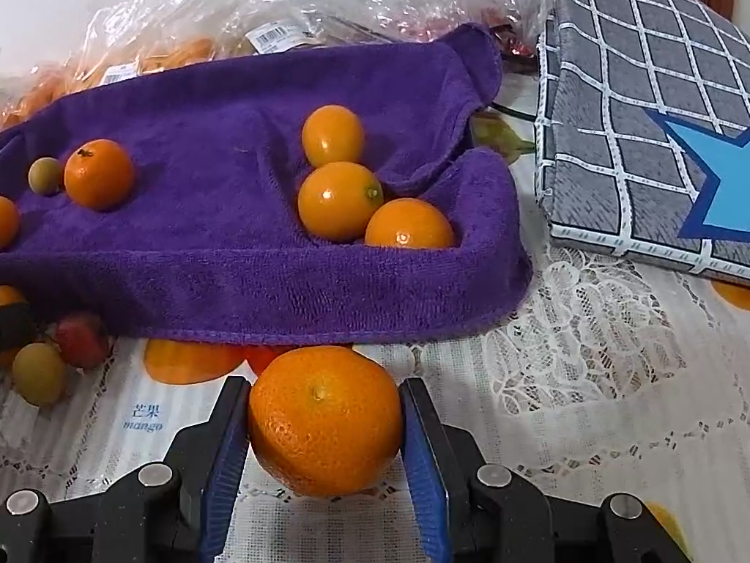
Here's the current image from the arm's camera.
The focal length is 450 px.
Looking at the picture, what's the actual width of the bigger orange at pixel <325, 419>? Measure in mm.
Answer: 36
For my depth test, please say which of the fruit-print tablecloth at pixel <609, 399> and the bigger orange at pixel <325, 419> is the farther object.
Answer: fruit-print tablecloth
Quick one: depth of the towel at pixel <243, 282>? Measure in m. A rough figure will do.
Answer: 0.15
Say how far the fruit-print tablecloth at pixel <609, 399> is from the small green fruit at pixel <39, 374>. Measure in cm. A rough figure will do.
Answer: 21
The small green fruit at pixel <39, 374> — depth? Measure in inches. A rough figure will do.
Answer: 6
